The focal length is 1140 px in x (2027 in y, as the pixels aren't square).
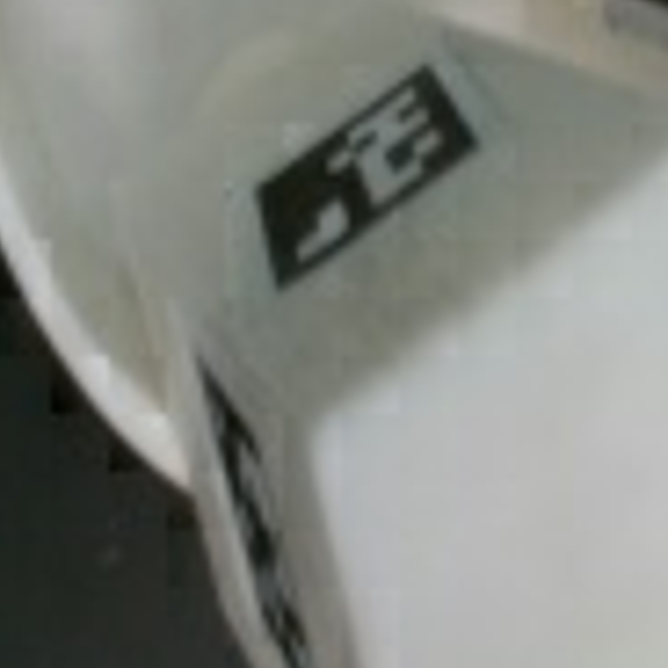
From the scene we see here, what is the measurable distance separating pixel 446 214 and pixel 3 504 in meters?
0.104

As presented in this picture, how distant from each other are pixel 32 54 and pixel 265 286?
65 mm

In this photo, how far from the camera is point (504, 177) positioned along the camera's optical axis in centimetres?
9.4

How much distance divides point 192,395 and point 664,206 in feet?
0.201

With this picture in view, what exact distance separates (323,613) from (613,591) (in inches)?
0.92

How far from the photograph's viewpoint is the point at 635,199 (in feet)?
0.272

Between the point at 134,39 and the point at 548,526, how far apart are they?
0.287 ft

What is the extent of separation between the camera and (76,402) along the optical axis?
177 millimetres

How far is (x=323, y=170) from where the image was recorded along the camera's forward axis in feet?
0.373

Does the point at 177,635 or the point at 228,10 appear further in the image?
the point at 177,635

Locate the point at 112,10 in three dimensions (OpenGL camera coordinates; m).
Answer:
(-0.029, 0.024, -0.156)

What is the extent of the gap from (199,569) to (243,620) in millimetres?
47

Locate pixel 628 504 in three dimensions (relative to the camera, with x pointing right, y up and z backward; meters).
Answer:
(0.023, -0.008, -0.087)

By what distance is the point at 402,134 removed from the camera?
4.33 inches

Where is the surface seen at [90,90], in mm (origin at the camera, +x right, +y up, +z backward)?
(-32, 18, -157)

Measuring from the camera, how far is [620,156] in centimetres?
8.6

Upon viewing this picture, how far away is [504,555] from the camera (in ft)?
0.284

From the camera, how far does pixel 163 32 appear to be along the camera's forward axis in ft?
0.516

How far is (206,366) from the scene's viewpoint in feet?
0.382
